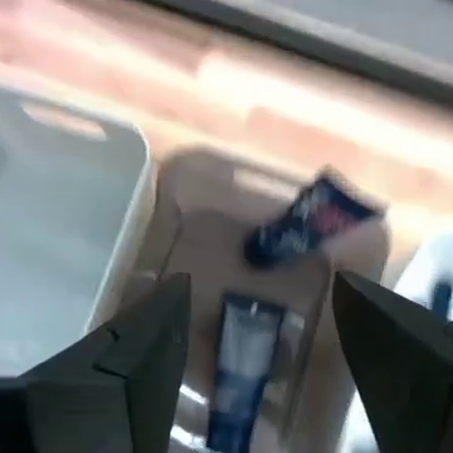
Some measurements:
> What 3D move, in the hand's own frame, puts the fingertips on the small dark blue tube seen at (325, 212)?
4.5 cm right; 2.4 cm down; 14.1 cm forward
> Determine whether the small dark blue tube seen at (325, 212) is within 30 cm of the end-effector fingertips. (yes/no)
yes
